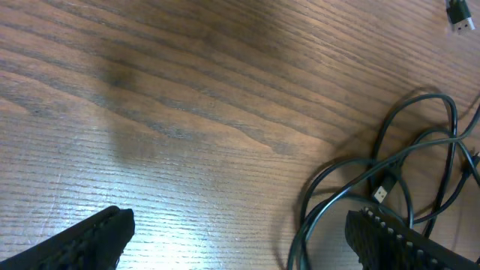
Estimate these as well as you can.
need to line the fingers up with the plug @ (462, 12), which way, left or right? right
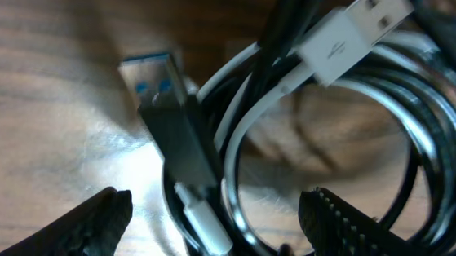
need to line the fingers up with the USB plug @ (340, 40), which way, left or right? right
